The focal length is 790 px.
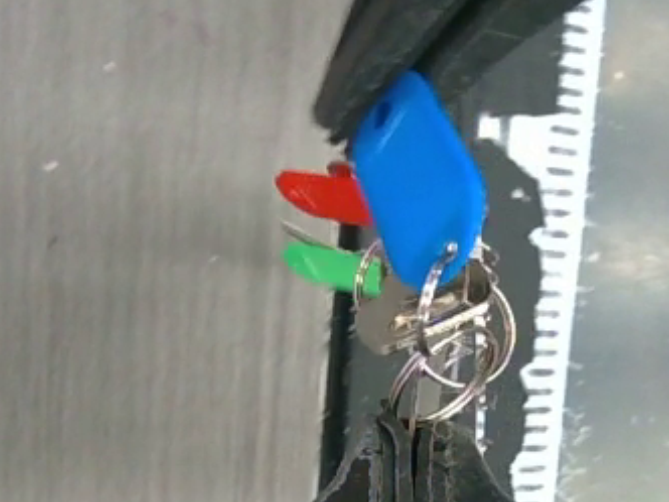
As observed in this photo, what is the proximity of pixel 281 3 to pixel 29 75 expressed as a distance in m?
0.113

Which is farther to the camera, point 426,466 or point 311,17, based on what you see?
point 311,17

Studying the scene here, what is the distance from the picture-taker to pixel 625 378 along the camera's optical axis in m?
0.439

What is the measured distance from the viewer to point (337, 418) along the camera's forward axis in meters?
0.396

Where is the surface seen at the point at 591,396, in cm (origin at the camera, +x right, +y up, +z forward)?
(14.6, -8.2, 43.3)

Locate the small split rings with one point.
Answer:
(444, 351)

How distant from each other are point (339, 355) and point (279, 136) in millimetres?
109

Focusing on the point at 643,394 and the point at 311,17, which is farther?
the point at 643,394

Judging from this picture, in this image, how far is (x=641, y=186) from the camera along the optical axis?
436mm

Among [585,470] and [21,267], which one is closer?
[21,267]

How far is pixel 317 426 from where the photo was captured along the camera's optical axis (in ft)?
1.289

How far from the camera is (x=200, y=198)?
1.226 ft

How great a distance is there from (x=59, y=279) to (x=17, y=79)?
84 millimetres

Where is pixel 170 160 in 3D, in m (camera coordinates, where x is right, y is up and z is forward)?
(-0.072, 0.039, 0.370)

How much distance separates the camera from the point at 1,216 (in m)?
0.353

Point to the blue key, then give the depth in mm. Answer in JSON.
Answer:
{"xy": [418, 180], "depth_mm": 134}

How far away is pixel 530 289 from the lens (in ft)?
1.375

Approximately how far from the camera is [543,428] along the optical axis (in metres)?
0.425

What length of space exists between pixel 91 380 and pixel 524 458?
0.228 metres
